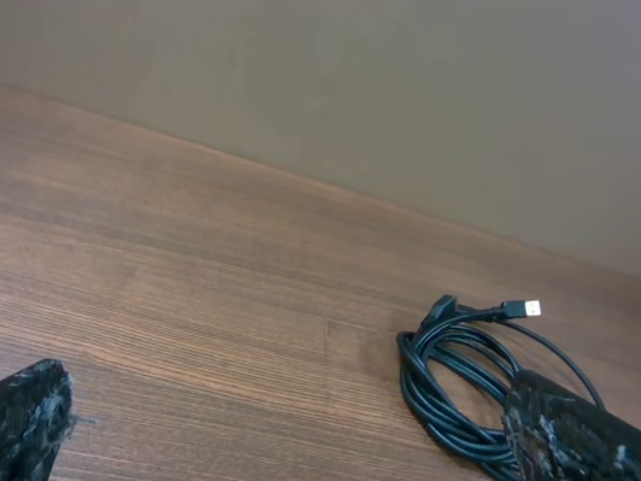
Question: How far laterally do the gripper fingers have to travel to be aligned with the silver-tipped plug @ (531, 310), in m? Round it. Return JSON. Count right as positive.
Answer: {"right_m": 0.21}

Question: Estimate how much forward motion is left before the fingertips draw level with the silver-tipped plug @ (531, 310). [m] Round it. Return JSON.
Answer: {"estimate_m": 0.26}

